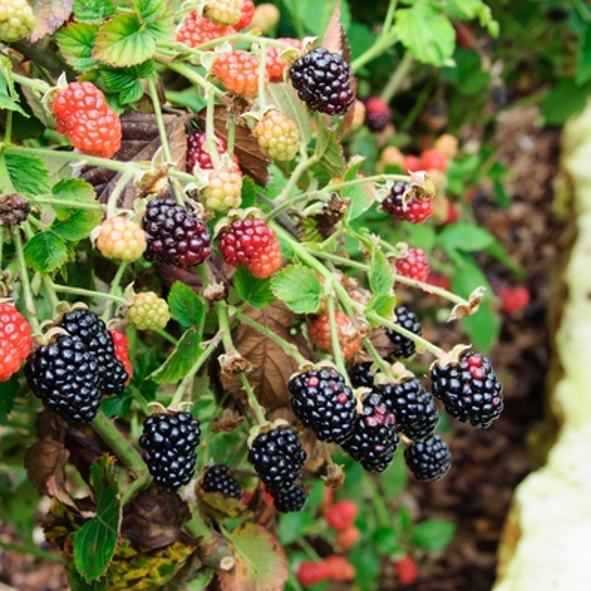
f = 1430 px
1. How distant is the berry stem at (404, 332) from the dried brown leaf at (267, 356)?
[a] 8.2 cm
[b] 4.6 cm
[b]
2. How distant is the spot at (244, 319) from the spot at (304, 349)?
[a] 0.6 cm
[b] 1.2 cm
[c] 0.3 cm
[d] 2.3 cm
[d]
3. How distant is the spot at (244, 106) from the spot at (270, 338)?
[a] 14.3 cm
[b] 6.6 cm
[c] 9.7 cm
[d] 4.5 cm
[b]
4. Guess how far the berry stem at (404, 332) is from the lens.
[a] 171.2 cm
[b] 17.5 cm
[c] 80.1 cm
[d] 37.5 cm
[d]
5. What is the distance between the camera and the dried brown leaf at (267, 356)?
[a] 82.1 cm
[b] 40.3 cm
[b]
